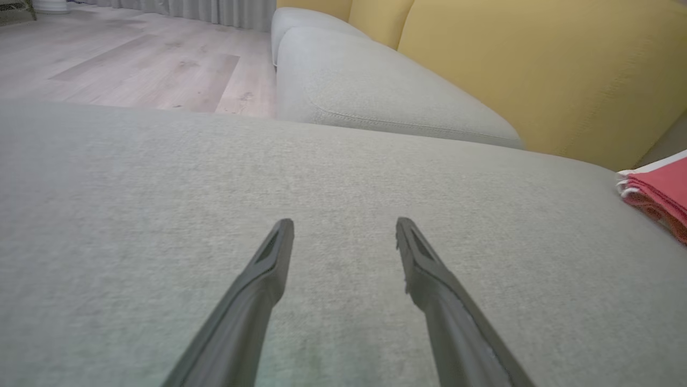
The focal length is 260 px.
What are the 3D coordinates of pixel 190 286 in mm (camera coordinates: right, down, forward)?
(-72, 38, 121)

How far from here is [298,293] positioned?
0.129 meters

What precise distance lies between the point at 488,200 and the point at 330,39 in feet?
3.301

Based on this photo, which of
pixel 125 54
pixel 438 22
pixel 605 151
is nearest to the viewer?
pixel 605 151

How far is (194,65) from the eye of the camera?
157.5cm

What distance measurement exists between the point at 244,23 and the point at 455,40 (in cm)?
289.9

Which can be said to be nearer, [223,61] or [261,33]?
[223,61]

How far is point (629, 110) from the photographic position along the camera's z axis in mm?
537

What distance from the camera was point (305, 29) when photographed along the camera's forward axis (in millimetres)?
1145

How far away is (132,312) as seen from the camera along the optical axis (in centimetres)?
10.7

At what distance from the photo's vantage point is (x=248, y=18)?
9.546 ft

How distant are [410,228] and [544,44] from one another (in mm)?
835

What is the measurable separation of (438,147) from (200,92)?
4.389ft

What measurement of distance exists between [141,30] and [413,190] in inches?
110.93

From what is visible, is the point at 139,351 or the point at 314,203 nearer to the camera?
the point at 139,351

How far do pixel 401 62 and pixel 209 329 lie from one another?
100.2 centimetres

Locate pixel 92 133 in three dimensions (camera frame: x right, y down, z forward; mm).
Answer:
(-207, -60, 206)

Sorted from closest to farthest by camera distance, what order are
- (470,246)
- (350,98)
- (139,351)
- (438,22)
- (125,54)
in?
(139,351), (470,246), (350,98), (438,22), (125,54)

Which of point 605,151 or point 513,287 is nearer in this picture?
point 513,287

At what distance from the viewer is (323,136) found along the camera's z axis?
11.23 inches

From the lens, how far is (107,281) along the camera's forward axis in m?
0.114

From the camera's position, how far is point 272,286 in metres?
0.080

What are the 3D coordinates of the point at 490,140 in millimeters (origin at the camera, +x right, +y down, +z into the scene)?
(335, -150, 594)
